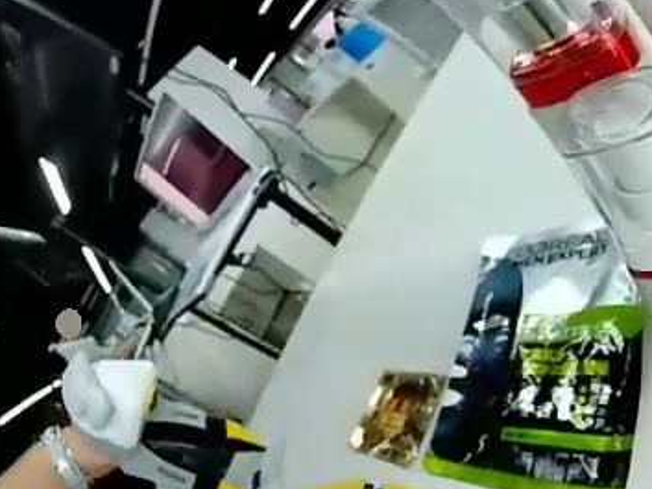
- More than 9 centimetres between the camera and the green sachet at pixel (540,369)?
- yes
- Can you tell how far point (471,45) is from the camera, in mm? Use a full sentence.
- Looking through the camera, point (471,45) is about 686 millimetres away.
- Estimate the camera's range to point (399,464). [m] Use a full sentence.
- The depth of point (399,464) is 0.202 metres.
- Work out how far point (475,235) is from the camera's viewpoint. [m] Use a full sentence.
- Point (475,235) lies at roughly 0.286 metres from the camera.
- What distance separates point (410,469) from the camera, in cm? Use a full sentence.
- From the lens, point (410,469) is about 19.2 centimetres away.
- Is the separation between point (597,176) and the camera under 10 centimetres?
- yes
